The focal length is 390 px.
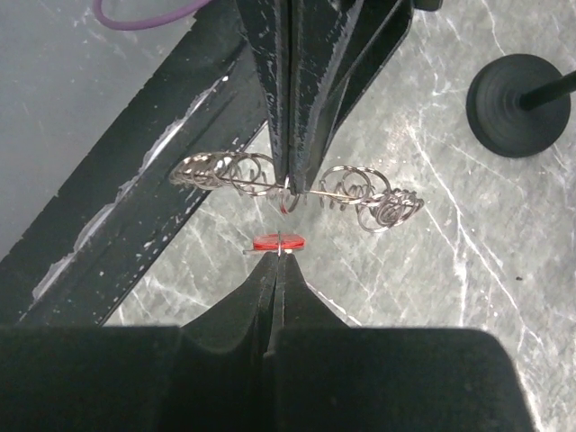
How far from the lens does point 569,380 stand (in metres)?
0.43

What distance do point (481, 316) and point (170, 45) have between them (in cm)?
43.7

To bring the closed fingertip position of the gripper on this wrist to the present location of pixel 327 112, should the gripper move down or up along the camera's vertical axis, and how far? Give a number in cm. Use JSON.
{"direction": "up", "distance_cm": 5.5}

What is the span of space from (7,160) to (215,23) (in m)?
0.25

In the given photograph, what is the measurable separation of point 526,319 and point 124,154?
465 millimetres

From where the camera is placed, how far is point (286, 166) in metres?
0.15

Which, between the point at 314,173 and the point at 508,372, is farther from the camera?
the point at 314,173

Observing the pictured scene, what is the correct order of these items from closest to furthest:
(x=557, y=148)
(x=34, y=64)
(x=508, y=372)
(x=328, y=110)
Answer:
(x=508, y=372), (x=328, y=110), (x=34, y=64), (x=557, y=148)

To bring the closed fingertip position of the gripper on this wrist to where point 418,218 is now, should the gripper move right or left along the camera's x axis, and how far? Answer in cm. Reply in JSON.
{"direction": "right", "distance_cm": 14.4}

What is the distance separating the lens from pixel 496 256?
42.1 centimetres

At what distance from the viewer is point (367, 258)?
415 mm

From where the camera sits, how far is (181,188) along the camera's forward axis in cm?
40.4

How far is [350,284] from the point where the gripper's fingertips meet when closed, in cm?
28.0

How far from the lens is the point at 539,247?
42.3cm

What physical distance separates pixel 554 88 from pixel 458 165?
110 millimetres

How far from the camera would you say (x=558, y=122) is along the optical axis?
1.335 feet

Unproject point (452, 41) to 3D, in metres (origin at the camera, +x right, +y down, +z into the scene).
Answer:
(0.178, -0.188, 0.417)

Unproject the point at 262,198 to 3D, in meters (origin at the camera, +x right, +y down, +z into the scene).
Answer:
(-0.027, -0.018, 0.411)

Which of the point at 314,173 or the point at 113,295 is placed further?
the point at 113,295

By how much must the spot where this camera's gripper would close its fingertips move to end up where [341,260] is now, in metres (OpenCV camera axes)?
(0.061, 0.029, 0.265)

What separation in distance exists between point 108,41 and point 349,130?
10.41 inches

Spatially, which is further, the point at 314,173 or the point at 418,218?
the point at 418,218

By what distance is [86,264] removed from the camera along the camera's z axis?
1.315 ft

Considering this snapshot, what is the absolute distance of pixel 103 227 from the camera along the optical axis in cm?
40.0

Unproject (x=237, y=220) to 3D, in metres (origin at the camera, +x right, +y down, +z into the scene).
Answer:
(-0.053, 0.005, 0.410)

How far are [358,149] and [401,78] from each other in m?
0.09

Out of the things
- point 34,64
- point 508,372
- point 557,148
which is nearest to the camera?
point 508,372
